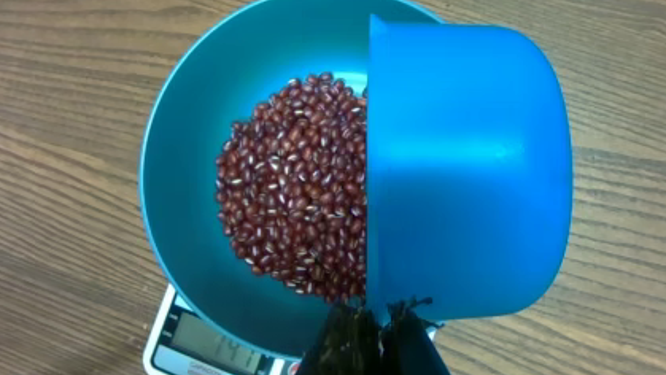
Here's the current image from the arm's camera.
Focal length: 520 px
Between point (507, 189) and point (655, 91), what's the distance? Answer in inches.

Approx. 10.7 inches

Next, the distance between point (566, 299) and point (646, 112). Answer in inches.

Approx. 5.1 inches

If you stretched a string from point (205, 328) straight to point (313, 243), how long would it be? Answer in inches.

Approx. 3.7 inches

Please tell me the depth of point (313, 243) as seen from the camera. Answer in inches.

Approx. 10.5 inches

